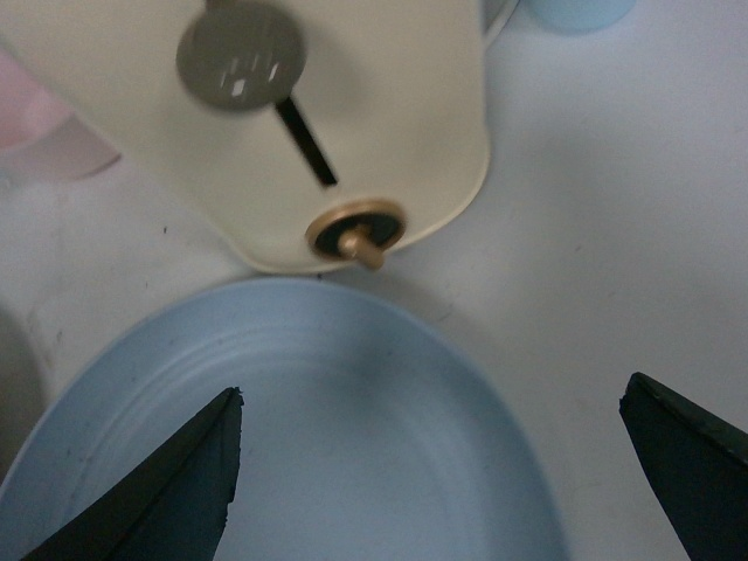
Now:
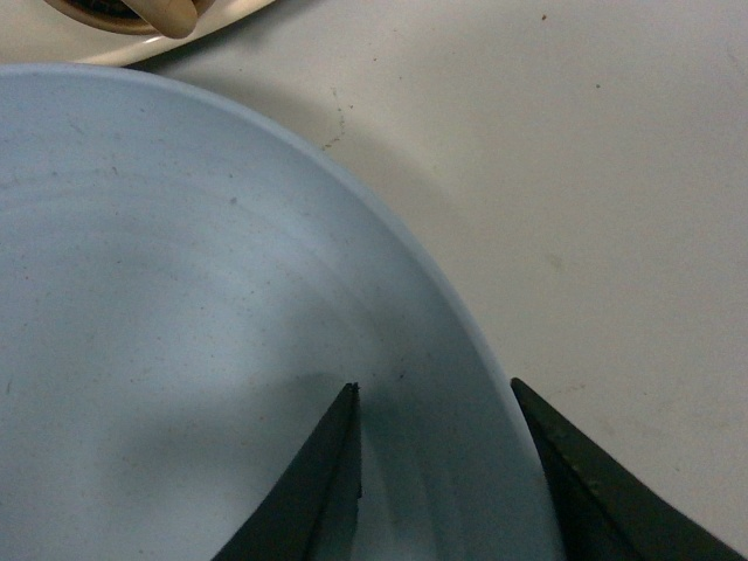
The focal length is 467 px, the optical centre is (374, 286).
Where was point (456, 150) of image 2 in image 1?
[521, 329]
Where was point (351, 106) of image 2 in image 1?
[457, 296]
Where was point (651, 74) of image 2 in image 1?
[645, 289]
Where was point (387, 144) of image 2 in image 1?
[478, 322]
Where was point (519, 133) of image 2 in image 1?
[560, 321]
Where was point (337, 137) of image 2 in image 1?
[448, 315]
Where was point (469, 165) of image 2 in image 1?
[528, 339]
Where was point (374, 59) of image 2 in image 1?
[472, 267]
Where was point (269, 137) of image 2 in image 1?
[421, 332]
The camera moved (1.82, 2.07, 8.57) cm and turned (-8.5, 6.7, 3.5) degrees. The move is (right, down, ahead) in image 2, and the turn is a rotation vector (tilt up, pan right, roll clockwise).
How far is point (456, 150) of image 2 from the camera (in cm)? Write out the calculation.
In image 1: (521, 329)
Lens distortion: small
With the camera's turn undone = (521, 329) rotated by (8.5, -6.7, -3.5) degrees = (463, 252)
Disparity in y = 252 - 150 = 102 px
Pixels from centre = 252 - 286 = -34 px
Depth = (focal length · move down - pixels from centre · move ahead) / disparity = (467 · 2.07 - (-34) · 8.57) / 102 = (966.69 - (-291.38)) / 102 = 1258.07 / 102 = 12.3 cm
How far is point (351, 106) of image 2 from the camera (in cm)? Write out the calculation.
In image 1: (457, 296)
Lens distortion: small
With the camera's turn undone = (457, 296) rotated by (8.5, -6.7, -3.5) degrees = (400, 223)
Disparity in y = 223 - 106 = 117 px
Pixels from centre = 223 - 286 = -63 px
Depth = (focal length · move down - pixels from centre · move ahead) / disparity = (467 · 2.07 - (-63) · 8.57) / 117 = (966.69 - (-539.91)) / 117 = 1506.6 / 117 = 12.9 cm
